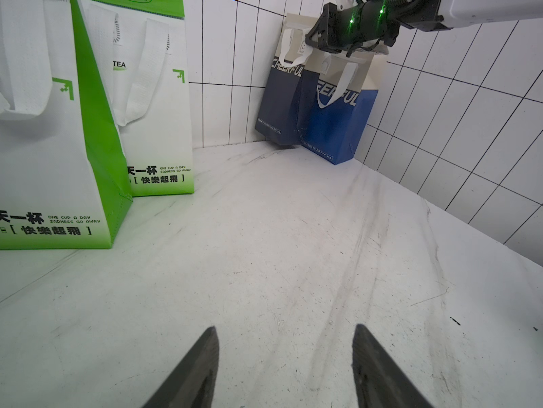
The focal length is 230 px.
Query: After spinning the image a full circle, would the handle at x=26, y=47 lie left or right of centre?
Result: left
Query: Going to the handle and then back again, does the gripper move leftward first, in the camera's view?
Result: yes
